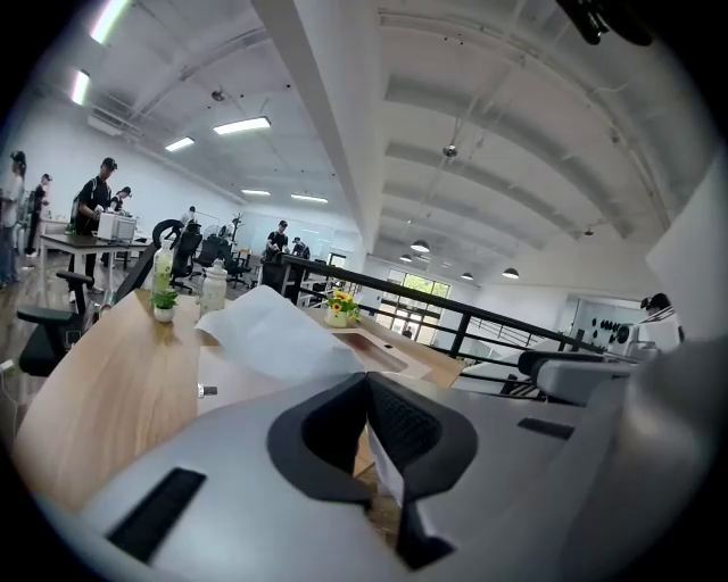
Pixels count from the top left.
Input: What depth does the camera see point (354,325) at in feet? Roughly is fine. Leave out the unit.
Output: 3
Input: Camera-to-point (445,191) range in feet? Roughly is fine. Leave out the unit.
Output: 13
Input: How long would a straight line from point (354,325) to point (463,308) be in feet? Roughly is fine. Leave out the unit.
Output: 3
